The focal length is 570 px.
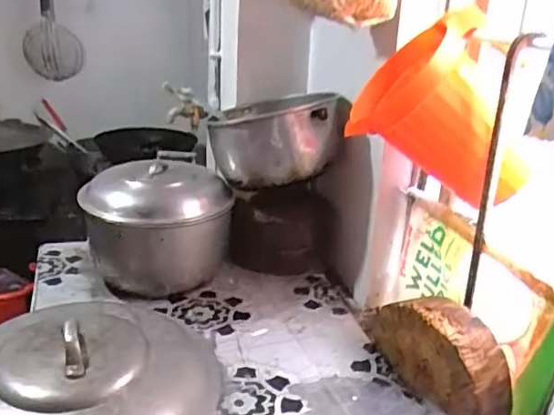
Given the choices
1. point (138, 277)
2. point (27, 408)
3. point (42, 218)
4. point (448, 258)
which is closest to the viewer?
point (27, 408)

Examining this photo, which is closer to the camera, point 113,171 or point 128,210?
point 128,210

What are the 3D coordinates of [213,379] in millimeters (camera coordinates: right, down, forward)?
(-89, 241, 794)

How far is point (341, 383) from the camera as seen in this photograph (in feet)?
2.653

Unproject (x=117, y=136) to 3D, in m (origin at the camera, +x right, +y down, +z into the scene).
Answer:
(-0.600, -0.269, 2.112)

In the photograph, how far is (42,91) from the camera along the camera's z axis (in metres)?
2.389

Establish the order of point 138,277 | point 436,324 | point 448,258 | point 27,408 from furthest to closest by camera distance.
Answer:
1. point 138,277
2. point 448,258
3. point 436,324
4. point 27,408

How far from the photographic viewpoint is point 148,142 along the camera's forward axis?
2116mm

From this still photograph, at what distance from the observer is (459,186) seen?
867 millimetres

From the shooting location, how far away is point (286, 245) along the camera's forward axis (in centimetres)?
107.1

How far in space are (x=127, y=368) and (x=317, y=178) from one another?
18.75 inches

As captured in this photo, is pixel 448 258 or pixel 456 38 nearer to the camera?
pixel 456 38

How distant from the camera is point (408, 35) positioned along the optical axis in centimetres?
88.3

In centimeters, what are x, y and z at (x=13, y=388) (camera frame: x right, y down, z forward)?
(-32.0, 22.0, 67.7)

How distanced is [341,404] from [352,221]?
379mm

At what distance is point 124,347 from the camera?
29.65 inches

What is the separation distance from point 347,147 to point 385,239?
0.174 m

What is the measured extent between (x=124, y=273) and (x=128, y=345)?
225 mm

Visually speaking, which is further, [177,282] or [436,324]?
[177,282]

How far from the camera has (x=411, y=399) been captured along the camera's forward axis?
780 millimetres

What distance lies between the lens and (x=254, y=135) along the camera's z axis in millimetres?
967

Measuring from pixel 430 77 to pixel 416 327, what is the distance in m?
0.327

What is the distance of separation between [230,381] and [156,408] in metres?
0.135
